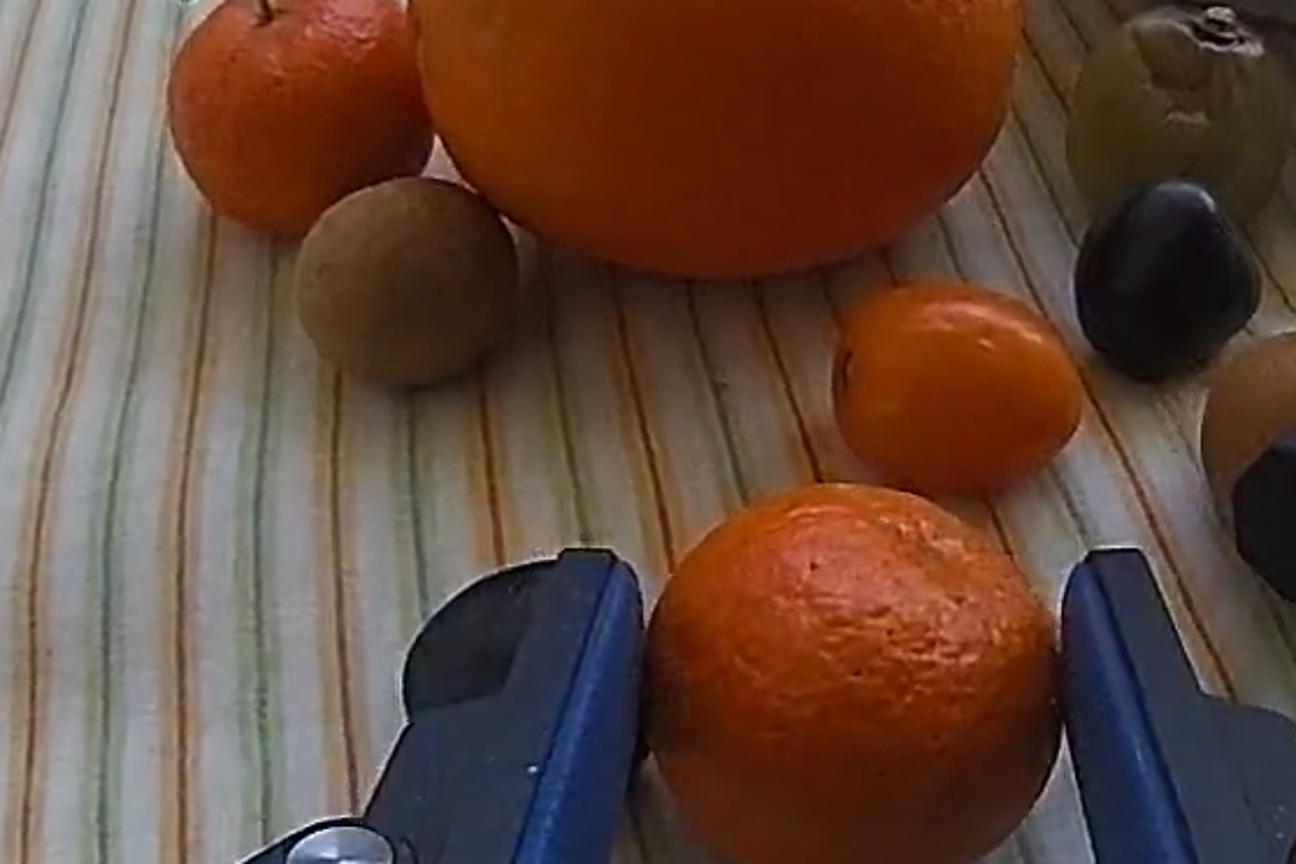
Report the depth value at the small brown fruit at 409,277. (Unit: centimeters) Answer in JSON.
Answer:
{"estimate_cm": 16.1}
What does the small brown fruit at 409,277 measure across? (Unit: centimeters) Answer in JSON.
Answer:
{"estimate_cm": 2.7}
